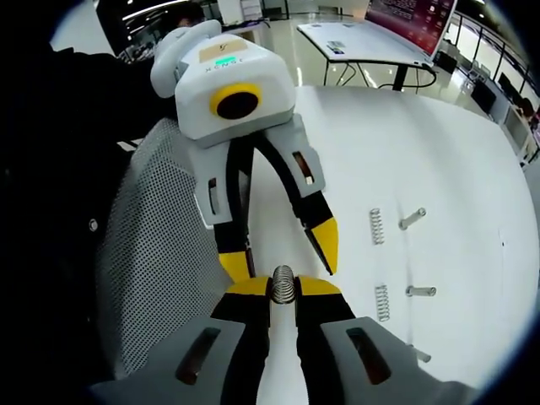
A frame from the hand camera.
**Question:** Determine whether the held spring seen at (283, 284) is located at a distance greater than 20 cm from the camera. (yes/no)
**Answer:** no

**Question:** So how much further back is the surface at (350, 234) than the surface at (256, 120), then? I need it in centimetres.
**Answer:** 13

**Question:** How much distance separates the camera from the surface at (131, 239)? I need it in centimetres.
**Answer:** 13

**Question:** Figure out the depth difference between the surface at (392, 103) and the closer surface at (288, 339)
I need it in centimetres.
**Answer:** 16

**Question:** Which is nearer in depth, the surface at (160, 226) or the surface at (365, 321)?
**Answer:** surface at (365, 321)

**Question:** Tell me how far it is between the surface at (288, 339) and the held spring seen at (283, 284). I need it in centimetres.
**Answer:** 14

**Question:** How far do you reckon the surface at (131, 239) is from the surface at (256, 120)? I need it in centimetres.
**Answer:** 17

